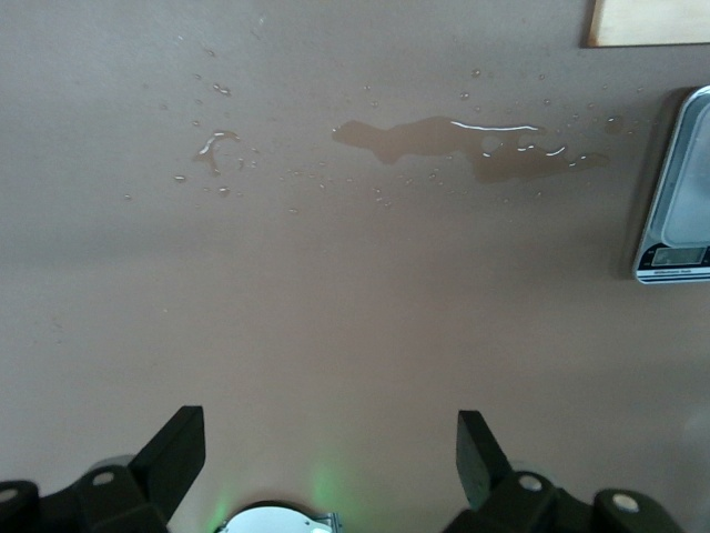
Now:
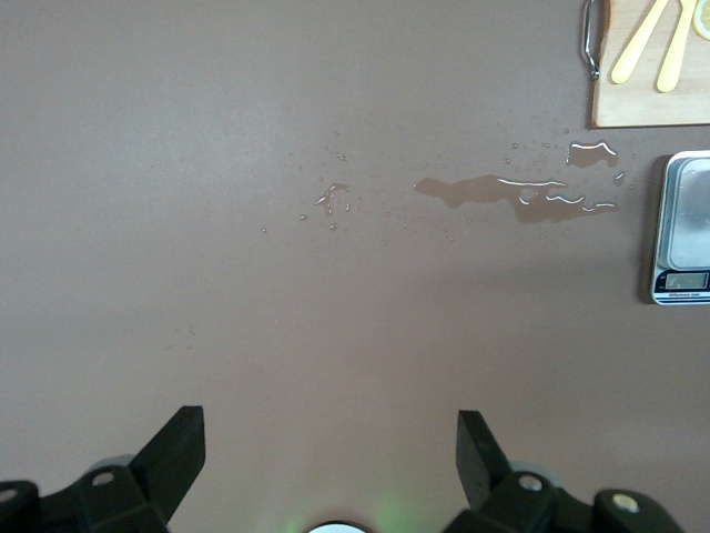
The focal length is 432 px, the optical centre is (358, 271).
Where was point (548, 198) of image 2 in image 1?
[518, 148]
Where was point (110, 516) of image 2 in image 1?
on the gripper
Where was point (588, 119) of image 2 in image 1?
[585, 33]
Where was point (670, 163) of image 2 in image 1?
[690, 102]
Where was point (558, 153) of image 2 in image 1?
[537, 85]
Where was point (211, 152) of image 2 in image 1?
[19, 82]
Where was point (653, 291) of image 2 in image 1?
[637, 268]
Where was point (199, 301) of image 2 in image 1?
[57, 288]
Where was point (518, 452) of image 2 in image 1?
hidden
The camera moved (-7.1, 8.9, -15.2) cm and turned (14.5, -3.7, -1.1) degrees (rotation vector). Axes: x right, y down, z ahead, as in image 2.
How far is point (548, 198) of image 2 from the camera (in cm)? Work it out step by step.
Match in image 1: (518, 148)
Lens distortion: small
Corrected for the turn = (518, 148) rotated by (-14.5, 3.7, 1.1) degrees = (545, 262)
Disparity in y = 262 - 198 = 64 px
Pixels from centre = 262 - 271 = -9 px
Depth = (focal length * move down - pixels from centre * move ahead) / disparity = (432 * 8.9 - (-9) * (-15.2)) / 64 = (3844.8 - 136.8) / 64 = 3708 / 64 = 57.9 cm
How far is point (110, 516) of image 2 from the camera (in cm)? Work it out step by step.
Match in image 1: it moves with the camera, so can't triangulate
Depth by eye: about 9.3 cm
